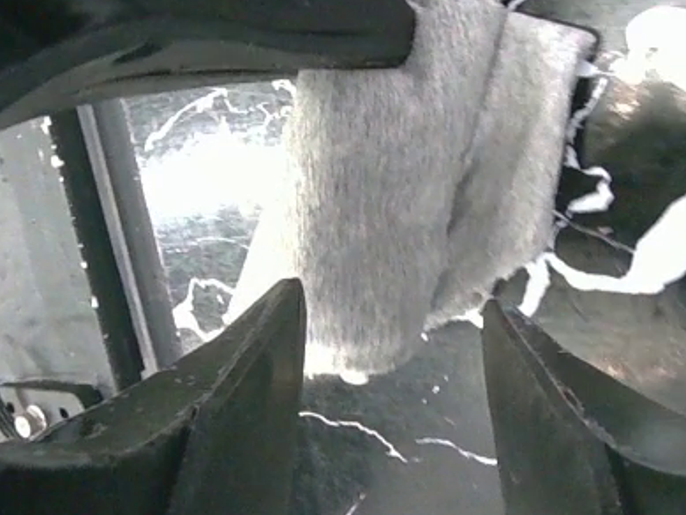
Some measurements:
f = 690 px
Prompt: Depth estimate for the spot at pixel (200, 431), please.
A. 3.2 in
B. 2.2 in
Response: A

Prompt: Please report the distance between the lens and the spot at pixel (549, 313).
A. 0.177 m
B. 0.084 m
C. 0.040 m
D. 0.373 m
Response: A

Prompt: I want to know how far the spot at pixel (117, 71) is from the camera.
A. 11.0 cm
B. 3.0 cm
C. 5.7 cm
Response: A

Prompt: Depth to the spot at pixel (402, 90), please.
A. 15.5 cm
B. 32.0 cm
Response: A

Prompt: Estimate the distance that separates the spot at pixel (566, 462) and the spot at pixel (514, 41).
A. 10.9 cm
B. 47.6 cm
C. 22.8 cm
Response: A

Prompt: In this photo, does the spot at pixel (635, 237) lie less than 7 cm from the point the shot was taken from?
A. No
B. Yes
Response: A

